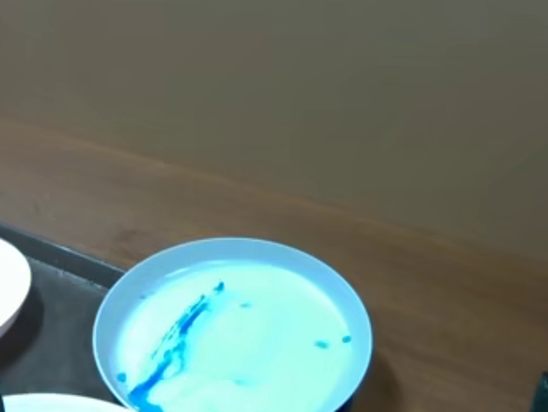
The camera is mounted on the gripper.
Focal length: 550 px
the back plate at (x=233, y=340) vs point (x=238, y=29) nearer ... The back plate at (x=233, y=340)
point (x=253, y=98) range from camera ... 63 cm
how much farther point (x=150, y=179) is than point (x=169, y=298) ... 24 cm
